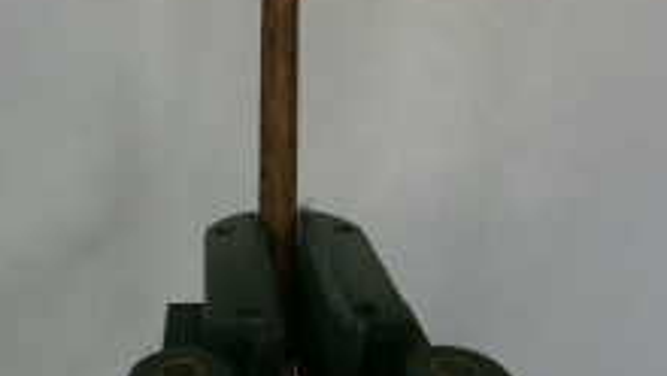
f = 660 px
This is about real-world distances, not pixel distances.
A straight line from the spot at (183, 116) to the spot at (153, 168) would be 0.5 in long.
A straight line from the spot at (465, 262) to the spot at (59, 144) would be 3.7 in long.
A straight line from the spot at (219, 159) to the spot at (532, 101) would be 2.9 in long.
